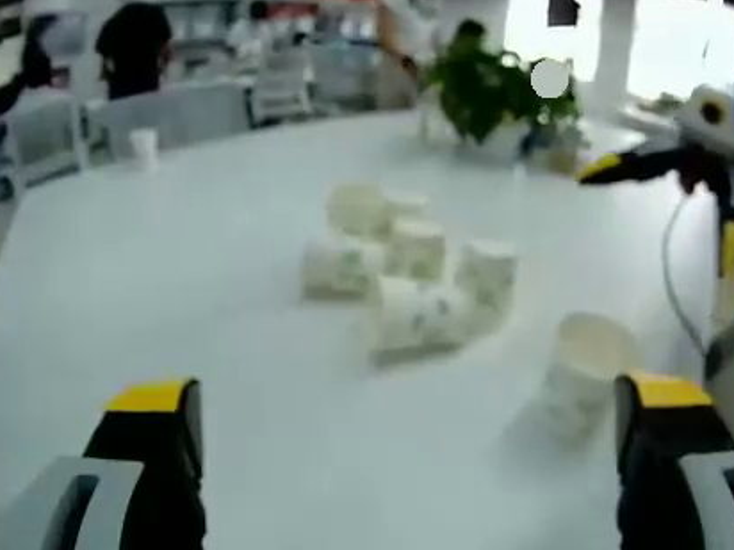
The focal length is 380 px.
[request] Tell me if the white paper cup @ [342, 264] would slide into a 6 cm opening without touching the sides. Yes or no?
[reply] no
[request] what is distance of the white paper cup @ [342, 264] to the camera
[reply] 0.388 m
